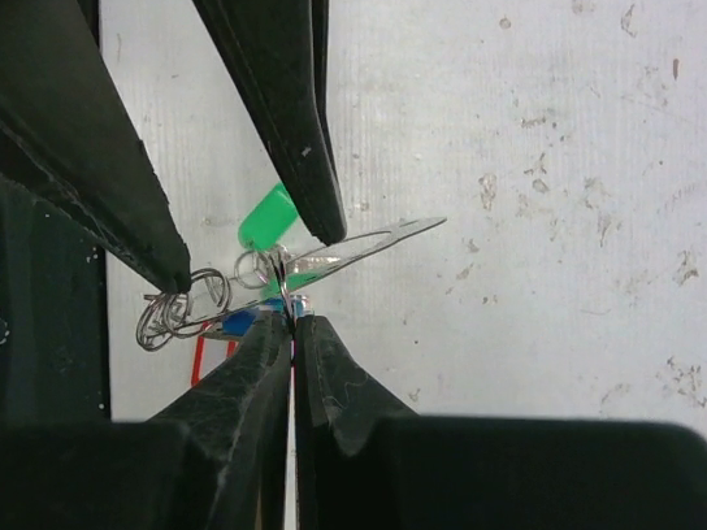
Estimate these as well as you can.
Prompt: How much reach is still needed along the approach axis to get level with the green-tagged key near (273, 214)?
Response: 148mm

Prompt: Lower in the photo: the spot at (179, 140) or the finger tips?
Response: The finger tips

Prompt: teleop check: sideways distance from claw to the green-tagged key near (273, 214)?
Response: Left by 14mm

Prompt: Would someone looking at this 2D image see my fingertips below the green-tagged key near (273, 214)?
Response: Yes

